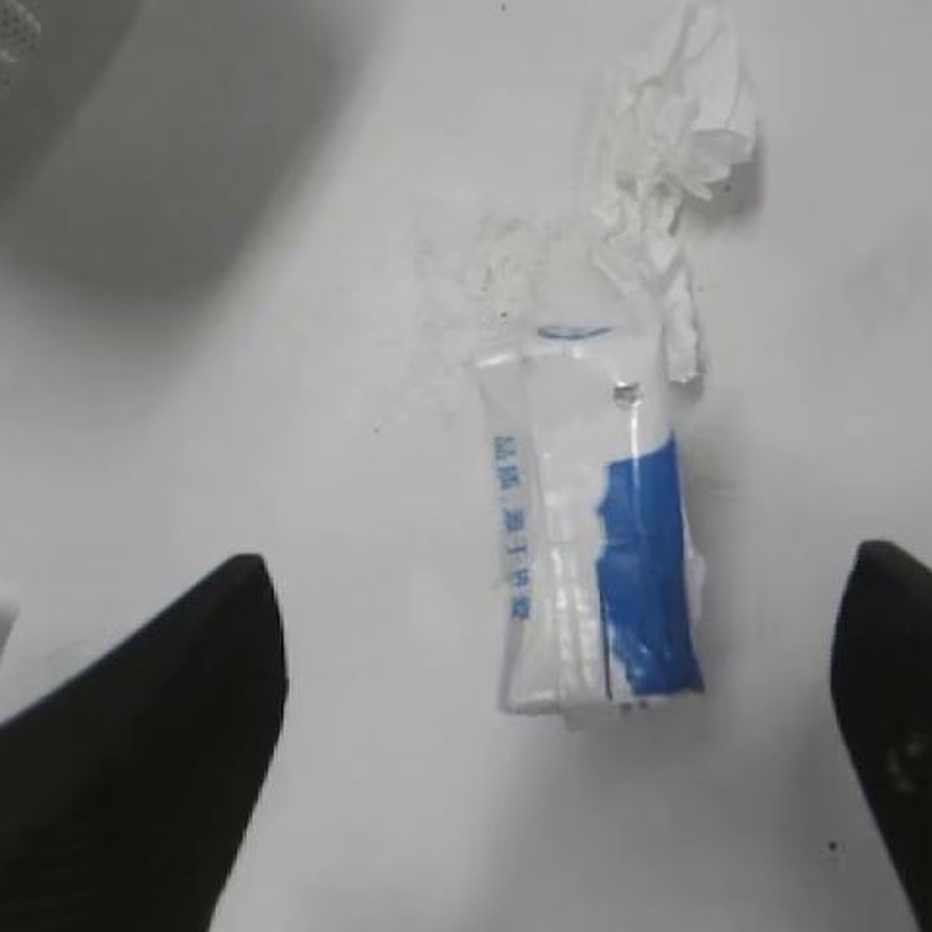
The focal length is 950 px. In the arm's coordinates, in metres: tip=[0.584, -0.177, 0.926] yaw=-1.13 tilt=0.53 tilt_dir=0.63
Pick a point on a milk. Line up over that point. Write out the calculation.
Milk: at (589, 564)
Where the gripper would land: (584, 603)
Error right in the image ≈ 0.001 m
Error up in the image ≈ 0.006 m
Image right, in the arm's axes = (cos(yaw), sin(yaw)) = (cos(-1.13), sin(-1.13)) = (0.427, -0.904)
Image up, in the arm's axes = (-sin(yaw), cos(yaw)) = (0.904, 0.427)
Move = error right · image right + error up · image up = 0.001 · (0.427, -0.904) + 0.006 · (0.904, 0.427) = (0.006, 0.002) m
Target = tip + move = (0.584, -0.177) + (0.006, 0.002) = (0.590, -0.175) m
Distance to move = √(0.006² + 0.002²) = 0.006 m
Lined up before the move (within 0.02 m)? 0.006 < 0.02, so yes
